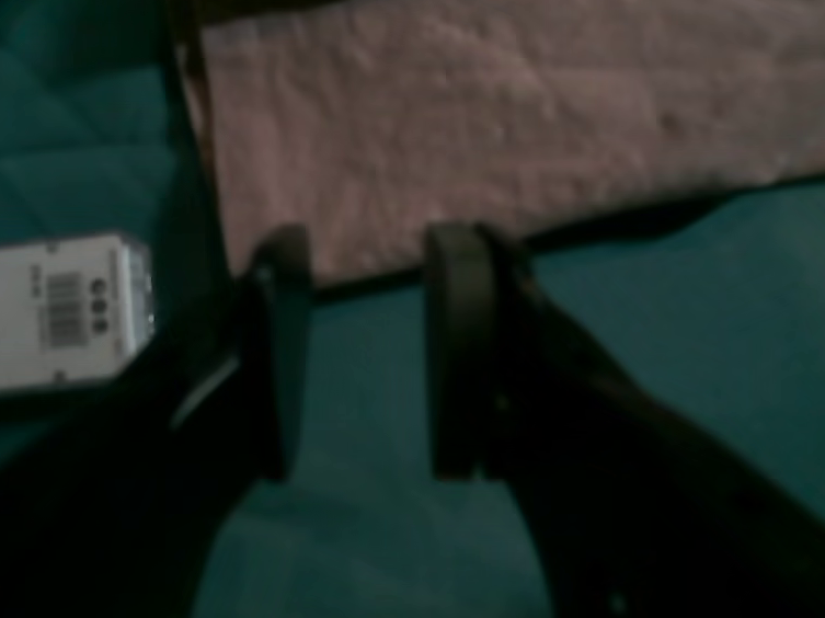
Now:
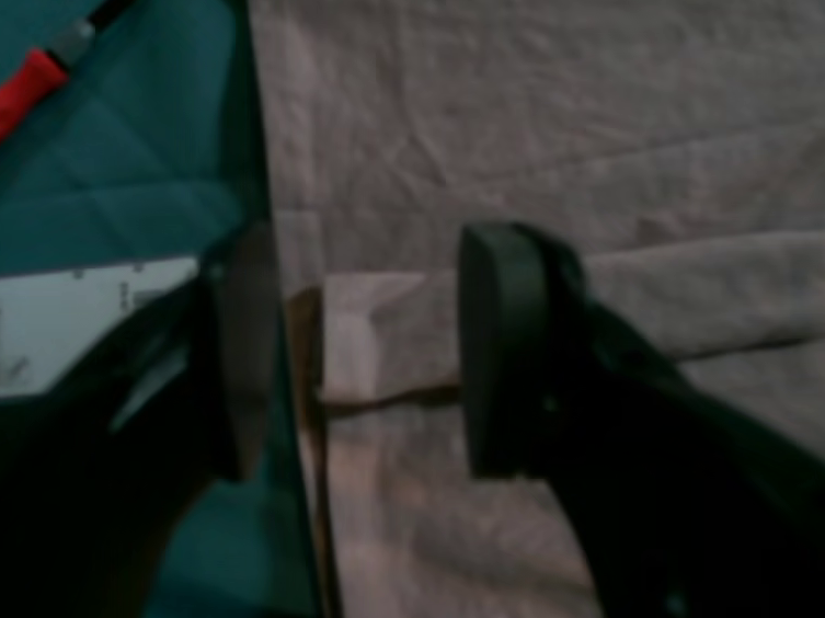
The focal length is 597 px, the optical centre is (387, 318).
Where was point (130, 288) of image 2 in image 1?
[43, 272]
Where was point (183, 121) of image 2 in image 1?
[106, 74]
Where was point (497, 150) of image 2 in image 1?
[472, 105]
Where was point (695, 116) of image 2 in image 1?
[699, 63]
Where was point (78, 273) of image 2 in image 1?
out of view
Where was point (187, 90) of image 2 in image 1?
[110, 38]
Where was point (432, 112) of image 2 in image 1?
[396, 61]
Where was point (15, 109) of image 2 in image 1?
out of view
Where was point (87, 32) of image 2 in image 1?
out of view
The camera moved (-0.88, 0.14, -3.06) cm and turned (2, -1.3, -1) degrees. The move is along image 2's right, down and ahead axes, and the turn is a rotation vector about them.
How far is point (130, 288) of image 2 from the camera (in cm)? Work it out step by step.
Match in image 1: (43, 272)
Lens distortion: small
Corrected for the turn = (43, 272) rotated by (-2, 1.3, 1) degrees = (62, 288)
Parallax in x = 62 - 130 = -68 px
Pixels from centre = 62 - 387 = -325 px
Depth = (focal length * move right - pixels from centre * move ahead) / parallax = (597 * (-0.88) - (-325) * (-3.06)) / (-68) = (-525.36 - 994.5) / (-68) = -1519.86 / (-68) = 22.4 cm
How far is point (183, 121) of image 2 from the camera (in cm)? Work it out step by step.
Match in image 1: (106, 74)
Lens distortion: small
Corrected for the turn = (106, 74) rotated by (-2, 1.3, 1) degrees = (130, 96)
Parallax in x = 130 - 183 = -53 px
Pixels from centre = 130 - 387 = -257 px
Depth = (focal length * move right - pixels from centre * move ahead) / parallax = (597 * (-0.88) - (-257) * (-3.06)) / (-53) = (-525.36 - 786.42) / (-53) = -1311.78 / (-53) = 24.8 cm
